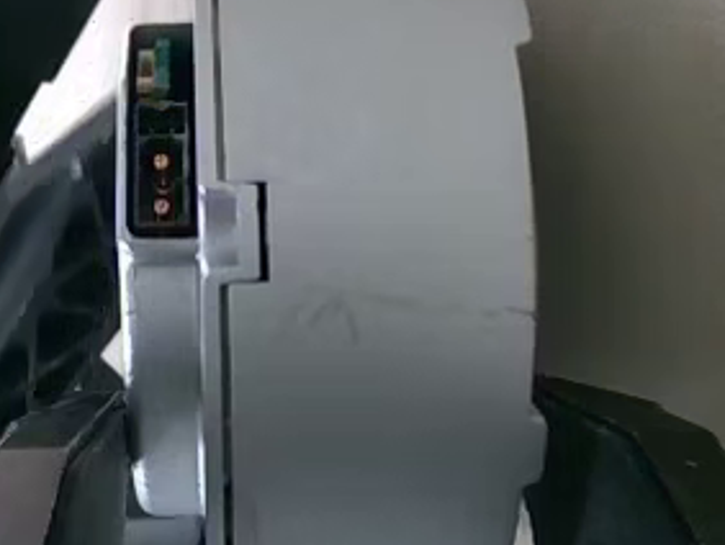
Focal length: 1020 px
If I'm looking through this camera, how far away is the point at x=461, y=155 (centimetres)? Approx. 8.7 cm.
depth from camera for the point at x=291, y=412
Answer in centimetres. Approx. 8.4 cm.
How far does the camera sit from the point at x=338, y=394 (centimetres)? Approx. 8.4 cm.
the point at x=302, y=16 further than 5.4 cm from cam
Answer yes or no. Yes.
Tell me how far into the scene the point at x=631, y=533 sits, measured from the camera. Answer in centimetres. Approx. 8.2 cm.
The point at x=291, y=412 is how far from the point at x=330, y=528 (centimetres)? Approx. 1.2 cm.
